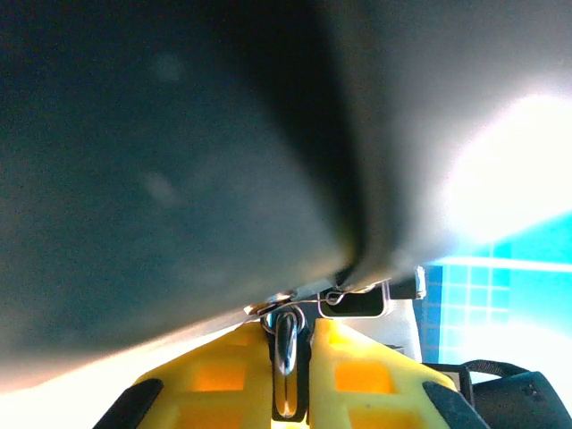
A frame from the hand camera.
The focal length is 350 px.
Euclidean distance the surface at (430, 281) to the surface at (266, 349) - 60.8 centimeters
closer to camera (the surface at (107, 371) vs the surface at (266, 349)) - the surface at (266, 349)
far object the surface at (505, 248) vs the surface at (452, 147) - the surface at (505, 248)
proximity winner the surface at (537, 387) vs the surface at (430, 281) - the surface at (537, 387)
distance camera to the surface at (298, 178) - 5.3 centimeters
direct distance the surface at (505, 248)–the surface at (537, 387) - 45.3 centimeters
